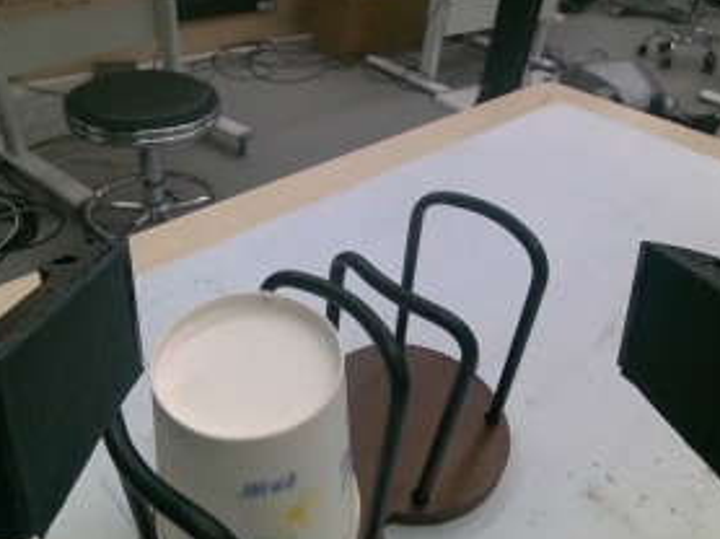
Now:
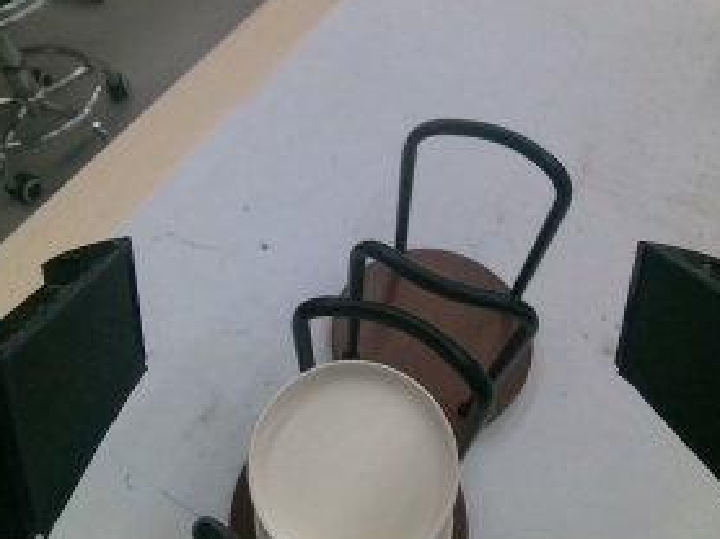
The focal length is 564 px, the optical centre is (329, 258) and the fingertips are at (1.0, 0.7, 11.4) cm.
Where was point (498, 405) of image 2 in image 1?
[446, 499]
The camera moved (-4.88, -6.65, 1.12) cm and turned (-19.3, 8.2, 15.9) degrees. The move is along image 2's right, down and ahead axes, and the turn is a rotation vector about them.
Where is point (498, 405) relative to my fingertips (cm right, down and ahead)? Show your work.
Same point in image 1: (446, 499)
Lens distortion: small
Without the rotation = (446, 499) rotated by (19.3, -8.2, -15.9) degrees = (389, 269)
Shift in y = 269 − 405 = -136 px
Pixels from centre = 269 − 258 = 11 px
Depth = (focal length × move down − pixels from centre × move ahead) ÷ shift = (564 × (-6.65) − 11 × 1.12) ÷ (-136) = (-3750.6 − 12.32) ÷ (-136) = -3762.92 ÷ (-136) = 27.7 cm
Right of the camera = (x − centre x) × depth ÷ focal length = (498 − 329) × 27.7 ÷ 564 = 8.3 cm
Down from the camera = (y − centre y) × depth ÷ focal length = (405 − 258) × 27.7 ÷ 564 = 7.2 cm
Offset = (right, down, depth) − fingertips = (8.3, 7.2, 27.7) − (1.0, 0.7, 11.4) = (7.3, 6.5, 16.3) cm
Between the fingers? no
